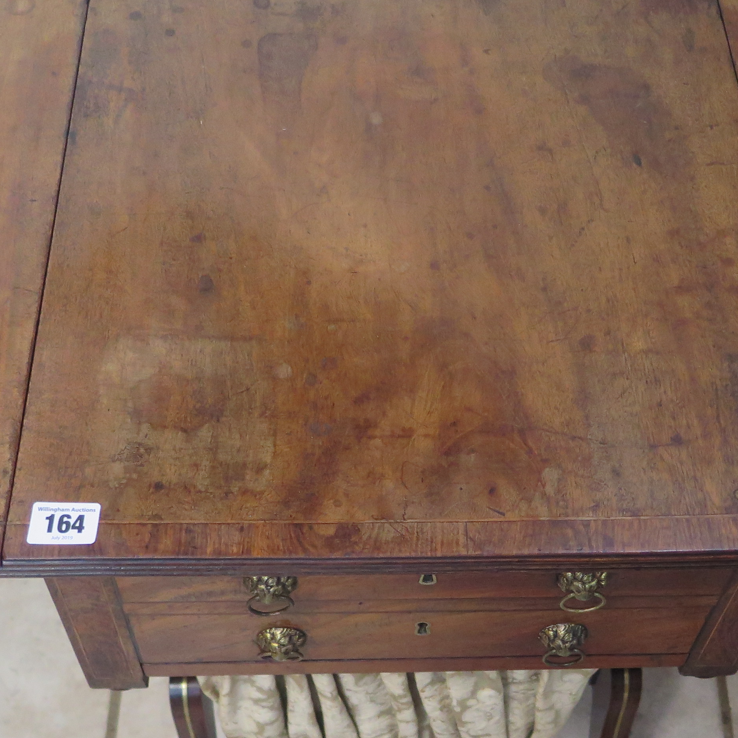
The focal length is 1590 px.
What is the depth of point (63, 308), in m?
0.913
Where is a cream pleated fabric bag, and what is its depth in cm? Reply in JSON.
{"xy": [394, 711], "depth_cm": 114.0}
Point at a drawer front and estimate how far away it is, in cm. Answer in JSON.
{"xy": [429, 592], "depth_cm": 94.0}
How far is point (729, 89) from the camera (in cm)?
101.4
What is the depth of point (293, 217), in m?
0.954
